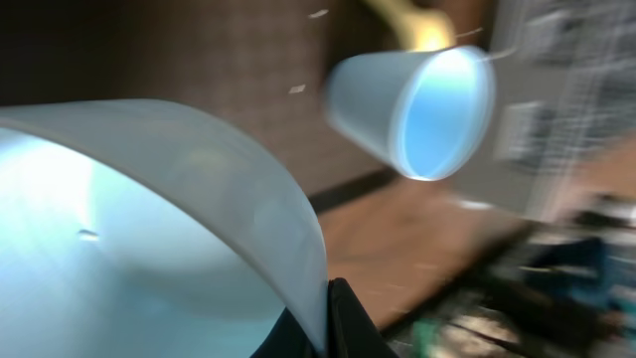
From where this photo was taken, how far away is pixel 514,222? 536 mm
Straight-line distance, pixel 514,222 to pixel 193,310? 552 mm
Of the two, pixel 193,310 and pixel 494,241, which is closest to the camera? Pixel 193,310
